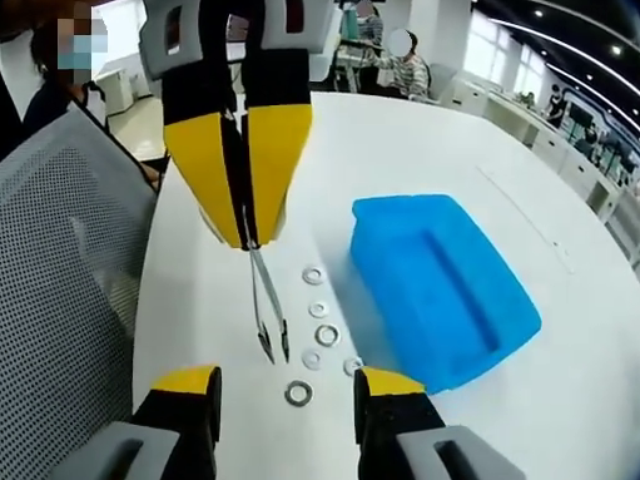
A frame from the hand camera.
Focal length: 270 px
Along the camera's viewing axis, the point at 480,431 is 13.7 cm out.
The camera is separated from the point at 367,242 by 21.3 cm.
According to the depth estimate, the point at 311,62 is 7.7 cm from the camera.
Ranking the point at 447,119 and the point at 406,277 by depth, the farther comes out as the point at 447,119.
